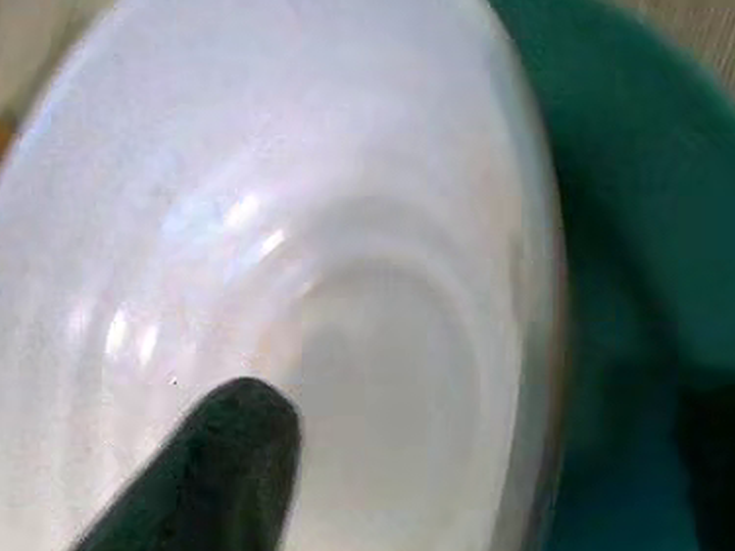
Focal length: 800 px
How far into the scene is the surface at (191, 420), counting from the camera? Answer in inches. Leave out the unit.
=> 3.5
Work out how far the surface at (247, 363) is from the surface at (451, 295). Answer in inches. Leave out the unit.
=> 2.4
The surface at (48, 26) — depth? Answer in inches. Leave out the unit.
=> 14.7
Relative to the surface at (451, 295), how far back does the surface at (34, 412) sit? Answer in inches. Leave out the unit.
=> 1.9
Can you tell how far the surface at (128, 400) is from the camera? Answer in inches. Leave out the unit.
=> 7.6
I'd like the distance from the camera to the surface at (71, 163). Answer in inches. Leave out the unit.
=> 7.2
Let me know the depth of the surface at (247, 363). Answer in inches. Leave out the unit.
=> 7.2
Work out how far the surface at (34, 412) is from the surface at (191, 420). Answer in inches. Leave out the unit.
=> 4.6
